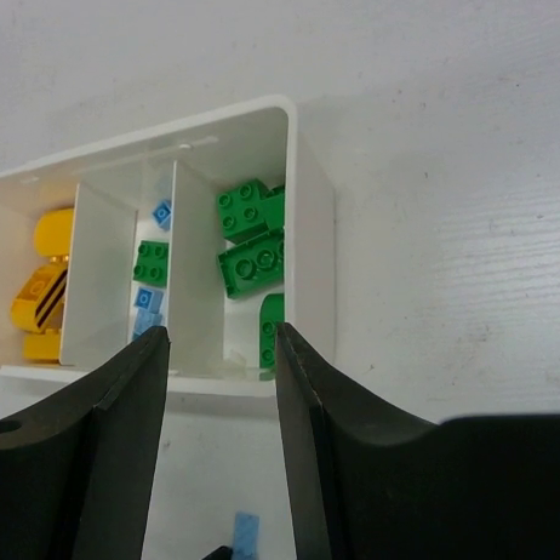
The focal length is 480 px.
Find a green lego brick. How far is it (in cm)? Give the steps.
Pixel: (252, 266)
Opposite edges: (247, 241), (264, 287)
Size in pixels = sqrt((264 - 247)^2 + (287 - 241)^2) = 49 px
Physical size ≈ 3.3 cm
Distance = focal length * physical size / size in pixels = 480 * 3.3 / 49 = 32.3 cm
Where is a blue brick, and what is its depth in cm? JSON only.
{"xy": [247, 524], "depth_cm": 29.5}
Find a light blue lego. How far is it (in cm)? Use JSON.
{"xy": [147, 298], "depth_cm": 34.7}
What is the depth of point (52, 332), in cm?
37.2
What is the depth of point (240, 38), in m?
0.367
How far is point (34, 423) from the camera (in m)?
0.076
